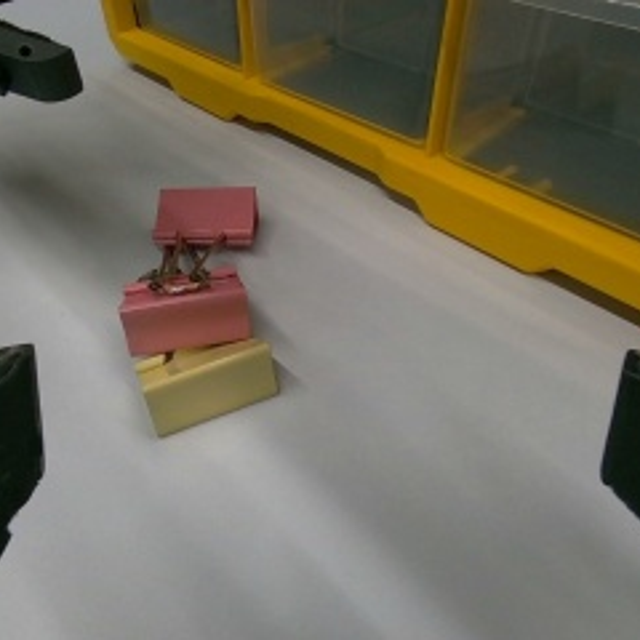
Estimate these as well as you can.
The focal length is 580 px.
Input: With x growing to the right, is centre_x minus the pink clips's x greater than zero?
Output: yes
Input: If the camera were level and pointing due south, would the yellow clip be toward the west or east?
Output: east
